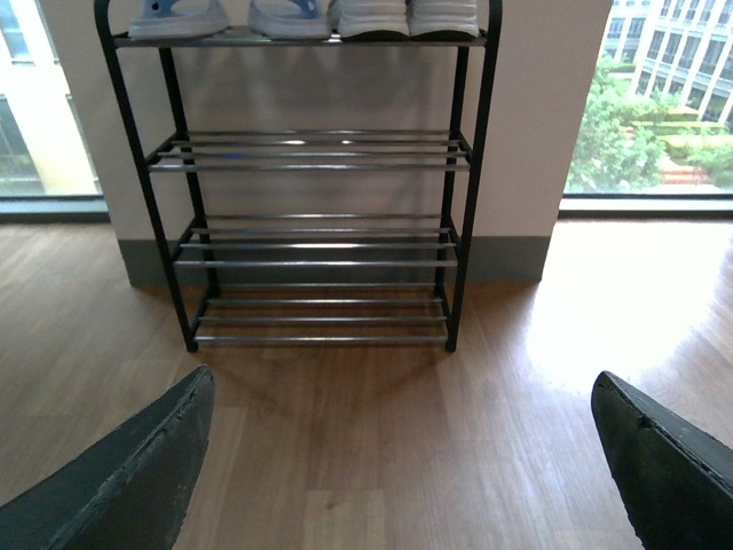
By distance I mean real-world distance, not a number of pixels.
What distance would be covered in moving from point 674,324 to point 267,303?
35.66 inches

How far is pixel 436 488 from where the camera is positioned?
66.5cm

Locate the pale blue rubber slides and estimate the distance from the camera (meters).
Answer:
[204, 21], 0.592 meters

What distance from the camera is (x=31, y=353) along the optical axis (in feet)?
2.999

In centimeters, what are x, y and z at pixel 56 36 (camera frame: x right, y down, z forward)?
(-56.6, -44.6, 82.5)

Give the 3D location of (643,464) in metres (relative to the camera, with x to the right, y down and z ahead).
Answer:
(0.050, 0.034, 0.082)

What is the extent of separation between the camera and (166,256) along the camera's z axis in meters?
0.829

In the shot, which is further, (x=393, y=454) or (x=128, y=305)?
(x=128, y=305)

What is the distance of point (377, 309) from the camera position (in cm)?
103.2

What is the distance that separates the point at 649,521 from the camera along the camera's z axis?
8.1 cm

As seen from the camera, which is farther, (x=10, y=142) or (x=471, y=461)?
(x=10, y=142)

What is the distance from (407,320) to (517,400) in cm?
27.2

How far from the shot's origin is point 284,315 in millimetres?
1010

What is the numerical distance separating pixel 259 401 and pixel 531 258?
28.35 inches

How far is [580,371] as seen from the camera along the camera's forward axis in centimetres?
86.8

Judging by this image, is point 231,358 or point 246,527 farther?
point 231,358

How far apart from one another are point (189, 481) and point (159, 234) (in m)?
0.798

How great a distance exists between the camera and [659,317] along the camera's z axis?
1018 mm

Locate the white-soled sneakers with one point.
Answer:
(407, 16)
